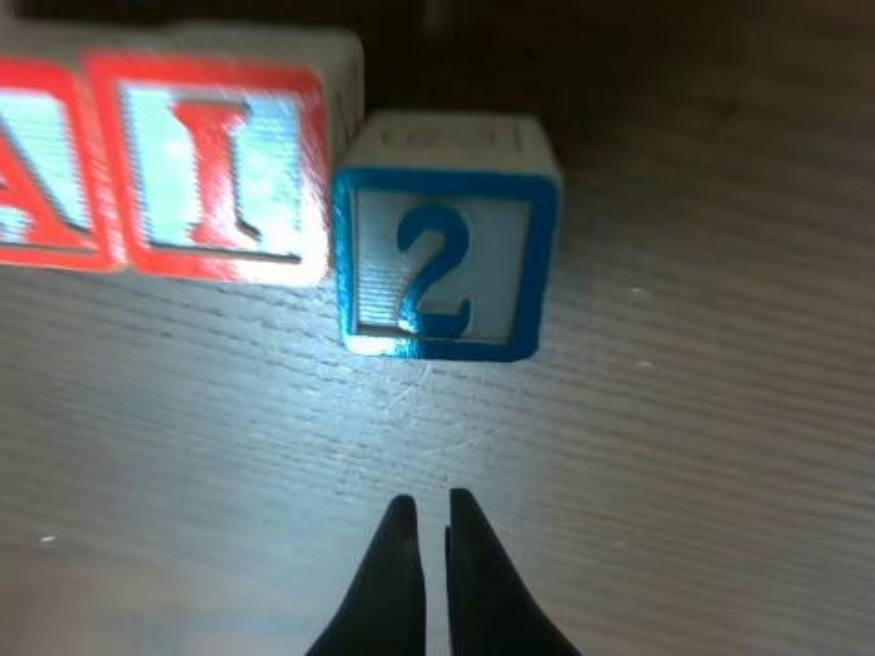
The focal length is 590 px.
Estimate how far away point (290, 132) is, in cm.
7.3
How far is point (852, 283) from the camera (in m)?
0.110
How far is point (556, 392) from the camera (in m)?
0.129
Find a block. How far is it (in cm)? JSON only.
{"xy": [449, 175], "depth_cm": 7.4}
